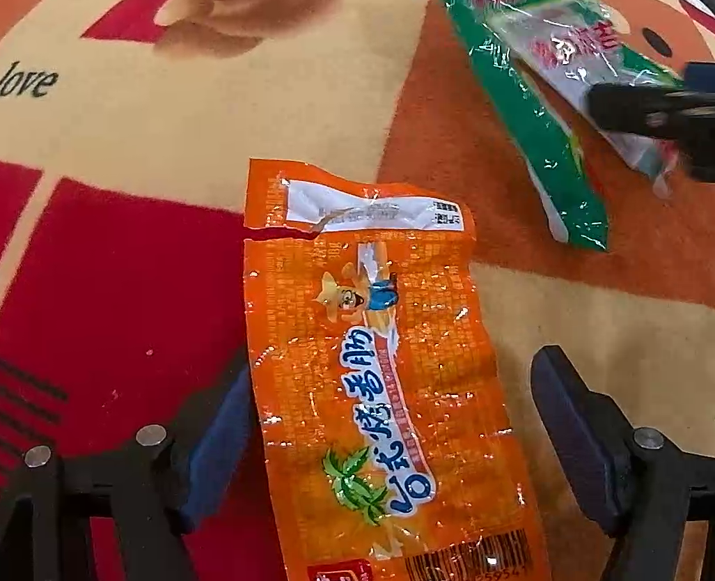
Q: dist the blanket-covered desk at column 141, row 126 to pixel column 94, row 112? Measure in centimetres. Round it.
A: Around 3 centimetres, point to point.
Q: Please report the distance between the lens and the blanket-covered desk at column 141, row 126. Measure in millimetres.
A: Looks like 155 millimetres.
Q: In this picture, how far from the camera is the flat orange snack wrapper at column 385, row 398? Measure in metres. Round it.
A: It's 0.11 metres away.
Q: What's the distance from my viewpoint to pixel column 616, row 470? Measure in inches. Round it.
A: I'd estimate 3 inches.
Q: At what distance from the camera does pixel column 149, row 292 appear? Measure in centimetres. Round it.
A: It's 13 centimetres away.
